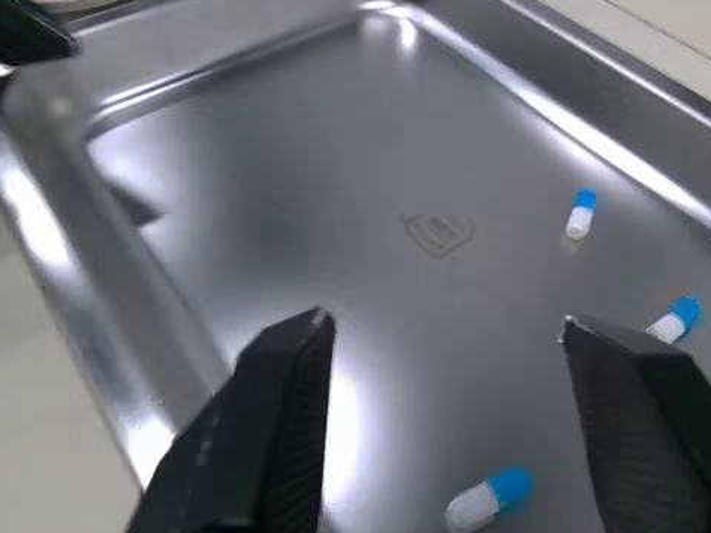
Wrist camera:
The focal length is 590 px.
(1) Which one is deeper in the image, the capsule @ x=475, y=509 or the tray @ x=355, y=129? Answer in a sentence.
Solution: Comparing how far the tray @ x=355, y=129 and the capsule @ x=475, y=509 are from the camera, the farther is the tray.
